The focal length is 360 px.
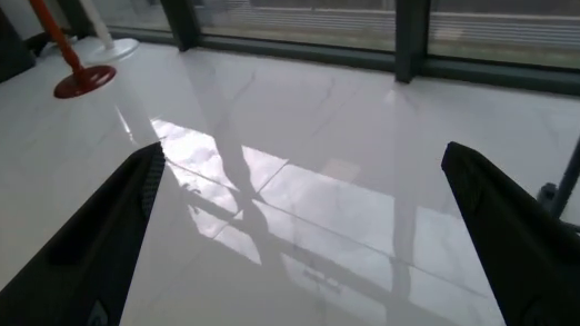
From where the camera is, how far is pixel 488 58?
5.371ft

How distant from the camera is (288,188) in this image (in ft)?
4.228

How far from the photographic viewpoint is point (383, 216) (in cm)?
113.3

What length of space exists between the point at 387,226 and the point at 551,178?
0.536 m

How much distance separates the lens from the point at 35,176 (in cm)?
164.6

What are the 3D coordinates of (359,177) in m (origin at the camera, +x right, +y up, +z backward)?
(0.240, -0.050, -1.284)

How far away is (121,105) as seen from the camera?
6.761ft

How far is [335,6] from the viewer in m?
1.892

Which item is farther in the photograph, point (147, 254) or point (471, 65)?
point (471, 65)

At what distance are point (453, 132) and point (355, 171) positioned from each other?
1.362ft

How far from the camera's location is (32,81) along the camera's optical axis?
8.752ft

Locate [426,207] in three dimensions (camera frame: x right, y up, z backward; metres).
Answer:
(0.416, -0.137, -1.137)

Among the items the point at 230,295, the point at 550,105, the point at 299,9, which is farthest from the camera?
the point at 299,9

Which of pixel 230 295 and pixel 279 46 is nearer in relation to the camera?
pixel 230 295

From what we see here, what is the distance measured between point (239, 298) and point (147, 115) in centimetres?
127.5

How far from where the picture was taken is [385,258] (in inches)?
40.15

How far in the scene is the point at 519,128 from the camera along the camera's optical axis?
1360mm

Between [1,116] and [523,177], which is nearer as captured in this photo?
[523,177]

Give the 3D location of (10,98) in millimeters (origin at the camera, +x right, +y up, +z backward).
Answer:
(-2014, 465, -2491)

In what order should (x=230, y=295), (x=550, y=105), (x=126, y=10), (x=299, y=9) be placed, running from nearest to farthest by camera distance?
1. (x=230, y=295)
2. (x=550, y=105)
3. (x=299, y=9)
4. (x=126, y=10)

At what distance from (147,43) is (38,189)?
162.7cm

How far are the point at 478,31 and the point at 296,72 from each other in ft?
2.836

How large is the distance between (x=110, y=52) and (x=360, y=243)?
8.335 feet
